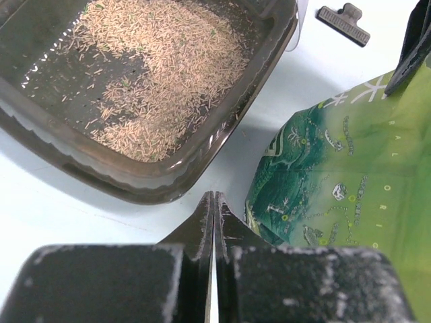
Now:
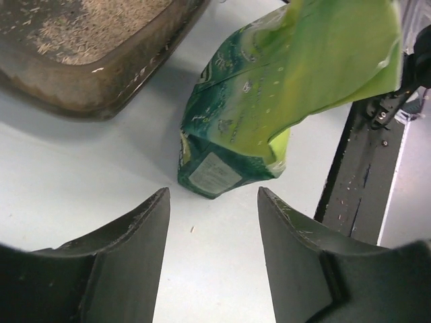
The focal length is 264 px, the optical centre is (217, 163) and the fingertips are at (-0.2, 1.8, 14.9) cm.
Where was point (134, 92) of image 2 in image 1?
[203, 170]
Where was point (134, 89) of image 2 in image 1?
[203, 167]
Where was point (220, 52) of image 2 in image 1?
[294, 126]
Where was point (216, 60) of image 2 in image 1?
[289, 134]
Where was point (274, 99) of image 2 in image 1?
[383, 232]
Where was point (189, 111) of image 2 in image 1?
[260, 192]
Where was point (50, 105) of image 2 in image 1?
[120, 190]
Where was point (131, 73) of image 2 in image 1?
[202, 153]
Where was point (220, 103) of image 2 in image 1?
[301, 199]
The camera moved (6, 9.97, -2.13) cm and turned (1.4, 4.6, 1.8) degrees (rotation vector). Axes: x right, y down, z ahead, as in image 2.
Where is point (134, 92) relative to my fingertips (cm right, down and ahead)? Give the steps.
In image 1: (203, 170)
Lens distortion: small
With the camera's turn undone = (203, 170) rotated by (-1.4, -4.6, -1.8) degrees = (182, 177)
Parallax in y = 177 - 92 = 85 px
Pixels from centre = 177 - 163 = 14 px
Depth = (focal length * move down - pixels from centre * move ahead) / parallax = (264 * 9.97 - 14 * (-2.13)) / 85 = (2632.08 - (-29.82)) / 85 = 2661.9 / 85 = 31.3 cm
Right of the camera: about -10.0 cm
Down from the camera: about -8.5 cm
Offset = (right, down, depth) - fingertips = (-10.0, -8.5, 31.3) - (-0.2, 1.8, 14.9) = (-9.8, -10.3, 16.4) cm
If I closed now, would that point be between the fingertips? no
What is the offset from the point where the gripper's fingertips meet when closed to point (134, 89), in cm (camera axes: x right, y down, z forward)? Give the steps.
In image 1: (203, 167)
Lens distortion: small
With the camera's turn undone = (203, 167) rotated by (-1.4, -4.6, -1.8) degrees = (182, 174)
Parallax in y = 174 - 89 = 85 px
Pixels from centre = 174 - 163 = 11 px
Depth = (focal length * move down - pixels from centre * move ahead) / parallax = (264 * 9.97 - 11 * (-2.13)) / 85 = (2632.08 - (-23.43)) / 85 = 2655.51 / 85 = 31.2 cm
Right of the camera: about -9.9 cm
Down from the camera: about -8.9 cm
Offset = (right, down, depth) - fingertips = (-9.9, -8.9, 31.2) - (-0.2, 1.8, 14.9) = (-9.7, -10.7, 16.3) cm
If I closed now, would that point be between the fingertips? no
